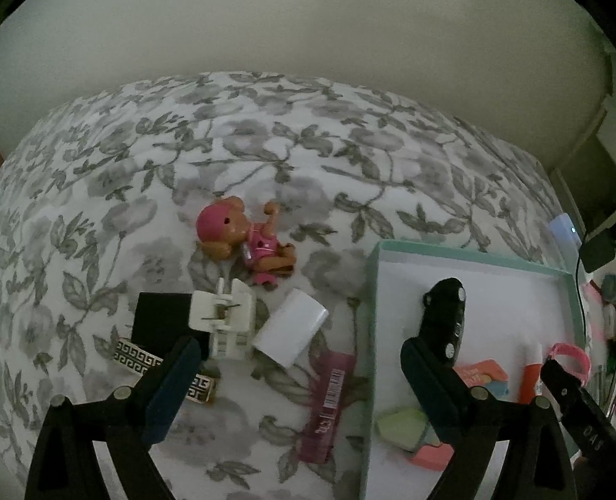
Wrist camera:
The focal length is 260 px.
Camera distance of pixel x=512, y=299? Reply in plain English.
Estimated at 0.202m.

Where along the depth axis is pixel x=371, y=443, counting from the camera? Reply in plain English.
Close to 0.117m.

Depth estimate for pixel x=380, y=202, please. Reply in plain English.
0.235m from the camera.

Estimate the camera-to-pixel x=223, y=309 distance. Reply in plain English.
Roughly 0.139m.

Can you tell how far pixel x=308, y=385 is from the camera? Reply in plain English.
It's 0.159m away.

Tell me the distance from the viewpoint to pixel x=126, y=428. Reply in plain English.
Its depth is about 0.047m.

